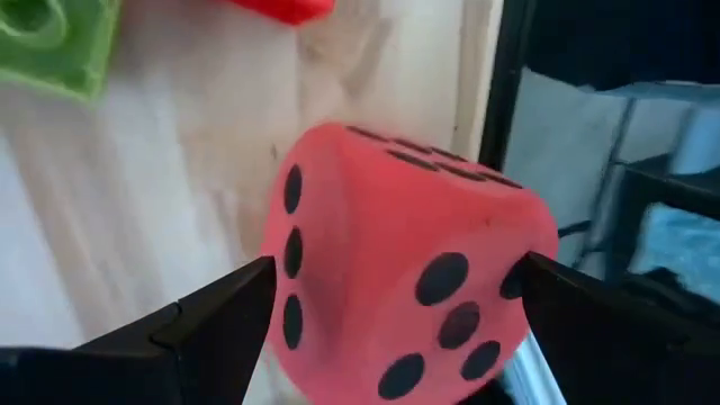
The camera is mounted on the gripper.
nearer item, the point at (605, 134) vs the black frame rail seen at (502, 68): The black frame rail seen at (502, 68).
the red die seen at (405, 270) z distance from camera: 85 millimeters.
the point at (619, 315) depth from viewpoint: 68 millimeters.
farther object (the point at (98, 197) | the point at (564, 322)): The point at (98, 197).
distance camera to the point at (216, 383): 72 millimeters.
depth to the point at (223, 370): 75 millimeters.
the point at (335, 307) observed depth: 92 millimeters.
the red die seen at (405, 270)–the black frame rail seen at (502, 68) distance: 137 millimeters.
